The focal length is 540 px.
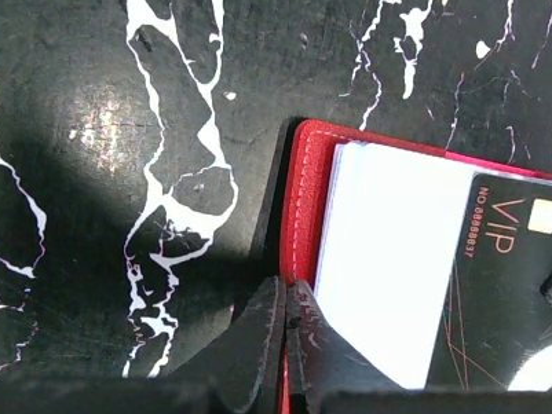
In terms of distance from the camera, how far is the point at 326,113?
0.153 metres

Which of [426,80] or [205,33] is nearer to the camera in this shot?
[205,33]

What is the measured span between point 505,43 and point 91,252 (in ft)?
0.491

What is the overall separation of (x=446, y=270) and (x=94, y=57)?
12.6 centimetres

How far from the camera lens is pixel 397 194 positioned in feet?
0.534

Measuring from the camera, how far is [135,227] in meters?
0.133

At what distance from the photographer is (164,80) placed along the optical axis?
129 mm

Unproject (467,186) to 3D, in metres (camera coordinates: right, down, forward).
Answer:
(0.063, -0.007, 0.176)

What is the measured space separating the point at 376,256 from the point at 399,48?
0.063 meters

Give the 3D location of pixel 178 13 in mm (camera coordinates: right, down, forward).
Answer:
(-23, -46, 128)

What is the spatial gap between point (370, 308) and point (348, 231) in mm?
28

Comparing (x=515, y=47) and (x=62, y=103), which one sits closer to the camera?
(x=62, y=103)

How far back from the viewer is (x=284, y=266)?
152mm

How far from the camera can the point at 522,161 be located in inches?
7.84

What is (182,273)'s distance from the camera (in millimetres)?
142

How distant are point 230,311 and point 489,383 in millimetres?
110

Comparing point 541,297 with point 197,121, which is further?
point 541,297

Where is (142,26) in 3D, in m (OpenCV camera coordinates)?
(-0.031, -0.041, 0.125)

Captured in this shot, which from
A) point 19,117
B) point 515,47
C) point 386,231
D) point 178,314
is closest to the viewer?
point 19,117

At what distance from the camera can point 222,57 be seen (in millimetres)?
135

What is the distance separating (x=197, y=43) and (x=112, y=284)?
0.063 m

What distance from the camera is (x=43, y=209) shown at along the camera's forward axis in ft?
0.401

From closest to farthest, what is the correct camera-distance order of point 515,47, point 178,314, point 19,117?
point 19,117 → point 178,314 → point 515,47
